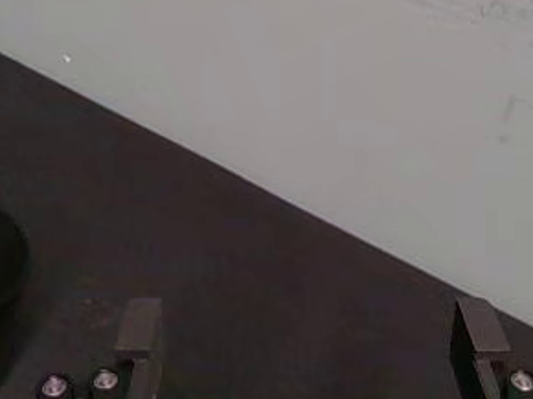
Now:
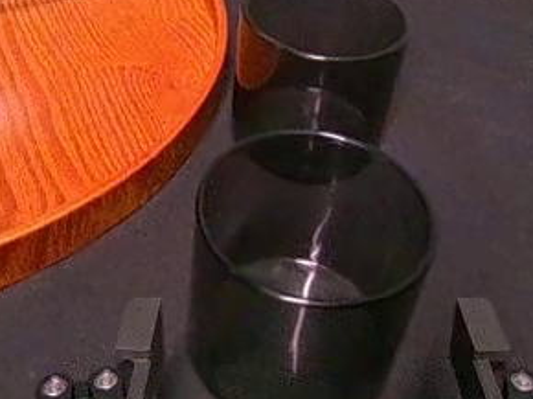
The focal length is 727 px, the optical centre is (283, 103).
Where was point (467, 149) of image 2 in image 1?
hidden
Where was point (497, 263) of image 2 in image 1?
out of view
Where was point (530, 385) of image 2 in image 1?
on the gripper
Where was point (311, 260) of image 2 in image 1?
out of view
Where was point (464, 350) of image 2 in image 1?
on the gripper
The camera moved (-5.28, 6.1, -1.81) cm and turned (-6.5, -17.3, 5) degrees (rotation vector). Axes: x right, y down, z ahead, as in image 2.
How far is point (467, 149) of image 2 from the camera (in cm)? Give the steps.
Match in image 1: hidden, so can't triangulate
Estimated depth ≈ 31.6 cm
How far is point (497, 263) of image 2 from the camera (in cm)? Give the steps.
Match in image 1: out of view, so can't triangulate
Estimated depth ≈ 26.3 cm
